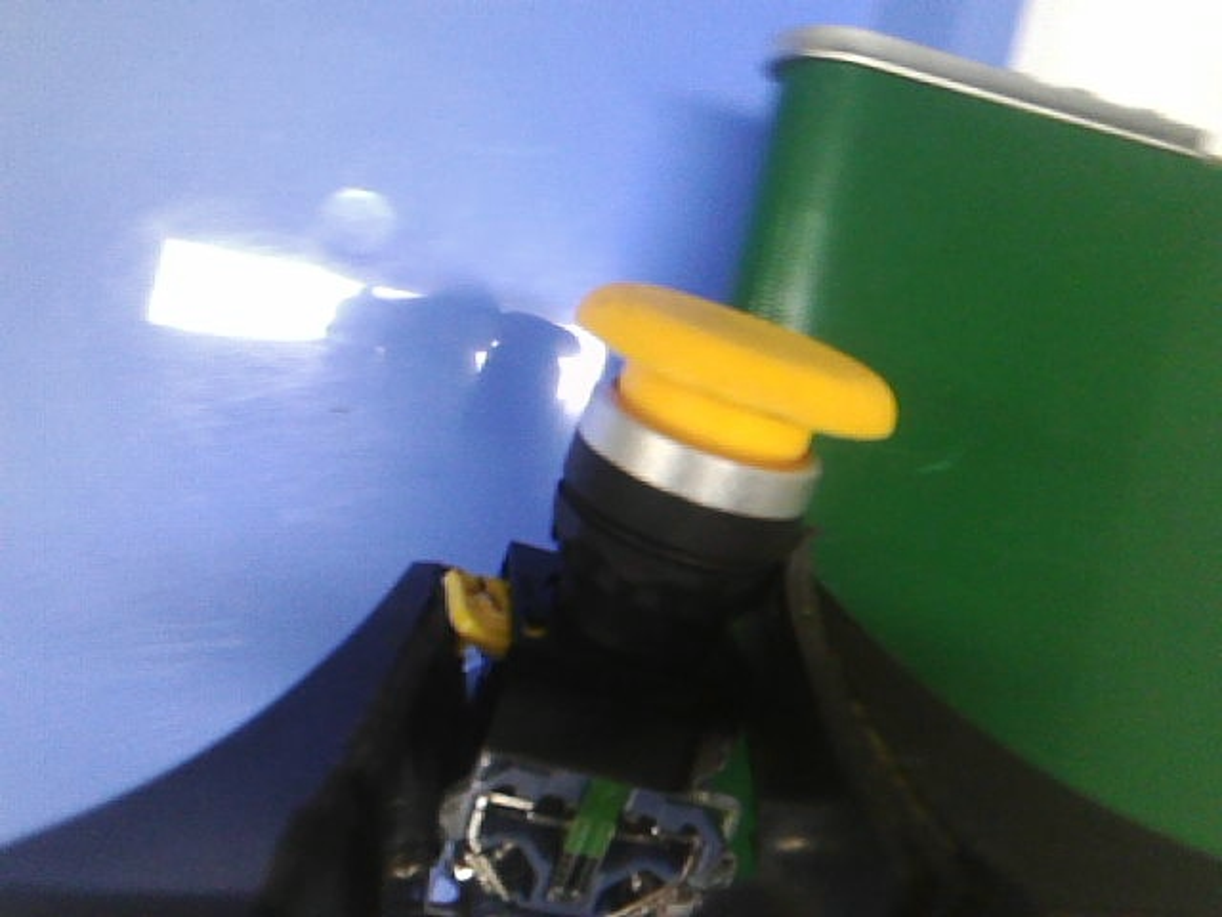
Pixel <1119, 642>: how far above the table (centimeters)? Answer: Roughly 6.4 cm
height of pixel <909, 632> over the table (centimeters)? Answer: Roughly 6.5 cm
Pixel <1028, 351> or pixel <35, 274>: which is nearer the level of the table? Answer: Pixel <35, 274>
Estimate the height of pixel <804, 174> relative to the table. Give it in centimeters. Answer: Roughly 6.1 cm
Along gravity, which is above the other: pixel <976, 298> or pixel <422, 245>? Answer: Pixel <976, 298>
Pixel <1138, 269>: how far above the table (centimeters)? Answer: Roughly 6.5 cm
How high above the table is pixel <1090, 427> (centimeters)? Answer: Roughly 6.5 cm
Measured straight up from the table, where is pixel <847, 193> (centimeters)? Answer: Roughly 6.6 cm
